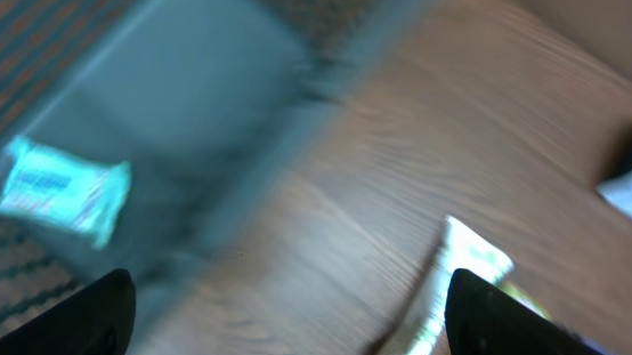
To help a person at the camera spot the white tube, should I tell them it's left or right of the pale green pouch? Answer: right
If the pale green pouch and the white tube traded places, would the pale green pouch end up to the right or left of the white tube? Answer: right
Going from the bottom of the image toward the top, which do you get to later: the white tube or the pale green pouch? Answer: the pale green pouch
For a loop over y counting down from height-1 in top-left-origin pixel coordinates, which is reached first, the pale green pouch or the white tube? Answer: the white tube
